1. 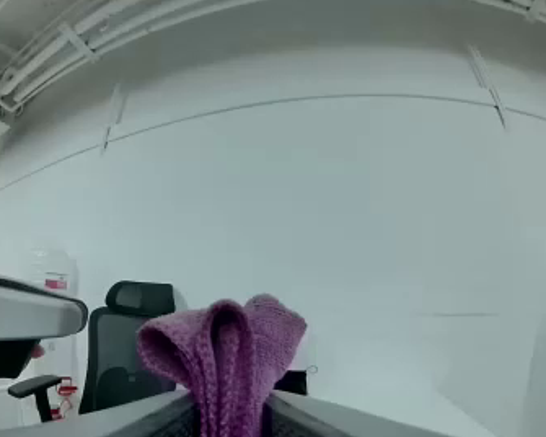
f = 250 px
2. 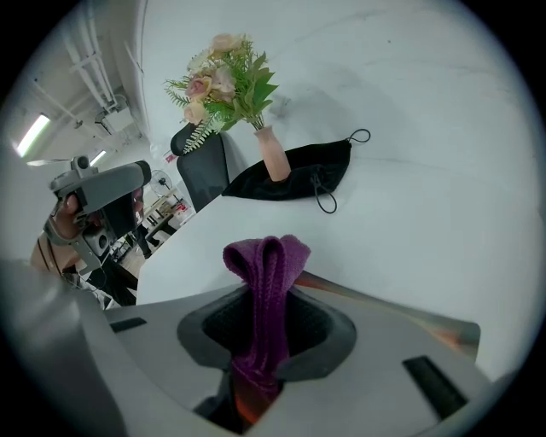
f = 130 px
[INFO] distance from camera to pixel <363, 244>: 0.128 meters
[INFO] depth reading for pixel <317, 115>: 0.265 meters
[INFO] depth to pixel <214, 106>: 0.148 meters
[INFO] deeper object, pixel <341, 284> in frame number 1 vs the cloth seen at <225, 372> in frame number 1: pixel <341, 284> in frame number 1
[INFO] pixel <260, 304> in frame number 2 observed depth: 0.083 meters
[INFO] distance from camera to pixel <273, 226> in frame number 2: 0.207 meters
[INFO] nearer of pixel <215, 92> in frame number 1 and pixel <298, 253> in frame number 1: pixel <298, 253> in frame number 1
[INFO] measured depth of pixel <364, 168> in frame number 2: 0.232 meters
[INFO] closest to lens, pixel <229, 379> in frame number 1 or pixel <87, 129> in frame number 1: pixel <229, 379> in frame number 1
